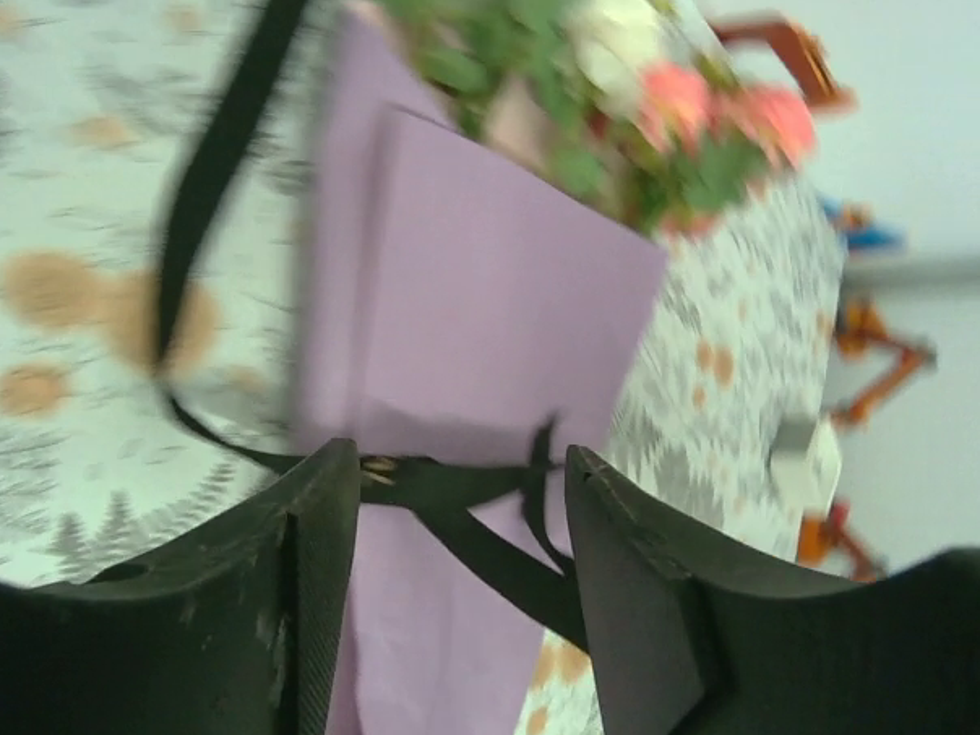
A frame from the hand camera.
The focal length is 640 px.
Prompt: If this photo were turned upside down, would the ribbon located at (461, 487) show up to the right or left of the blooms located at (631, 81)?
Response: right

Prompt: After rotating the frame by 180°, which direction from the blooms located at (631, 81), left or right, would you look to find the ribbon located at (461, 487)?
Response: right

